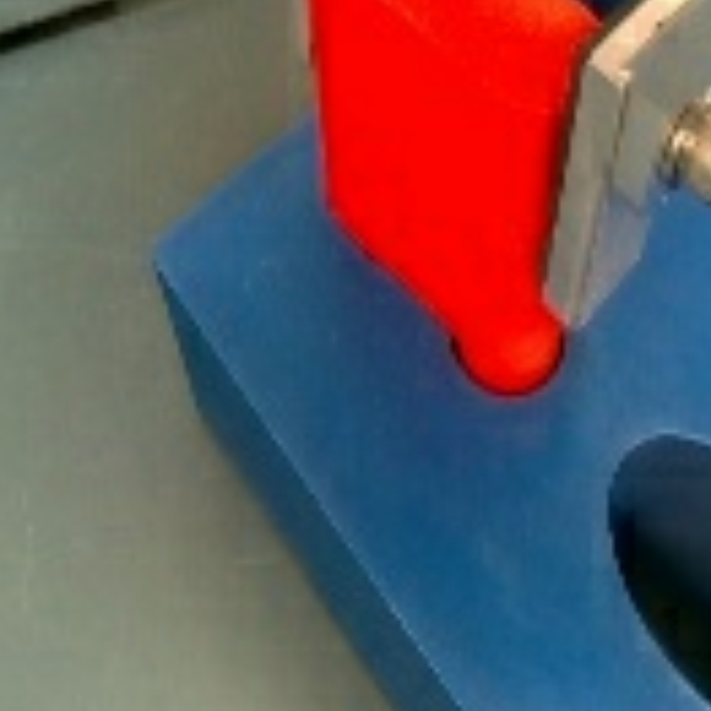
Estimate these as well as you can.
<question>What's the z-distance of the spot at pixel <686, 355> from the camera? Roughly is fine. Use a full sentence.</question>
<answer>The camera is separated from the spot at pixel <686, 355> by 16 cm.</answer>
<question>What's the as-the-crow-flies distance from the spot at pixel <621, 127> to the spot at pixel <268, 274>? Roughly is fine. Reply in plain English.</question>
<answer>Straight-line distance, the spot at pixel <621, 127> to the spot at pixel <268, 274>: 8 cm.</answer>
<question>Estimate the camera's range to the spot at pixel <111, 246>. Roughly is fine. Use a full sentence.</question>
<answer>The camera sees the spot at pixel <111, 246> at a depth of 23 cm.</answer>
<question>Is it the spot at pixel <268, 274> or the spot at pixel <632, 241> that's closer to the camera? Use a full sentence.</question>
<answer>Comparing how far the spot at pixel <268, 274> and the spot at pixel <632, 241> are from the camera, the nearer is the spot at pixel <632, 241>.</answer>
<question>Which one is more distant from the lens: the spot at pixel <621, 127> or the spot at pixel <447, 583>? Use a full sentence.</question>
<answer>Between the spot at pixel <621, 127> and the spot at pixel <447, 583>, the greater distance from the camera belongs to the spot at pixel <447, 583>.</answer>
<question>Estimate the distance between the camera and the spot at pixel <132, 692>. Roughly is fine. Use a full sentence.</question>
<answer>The distance between the lens and the spot at pixel <132, 692> is 18 cm.</answer>
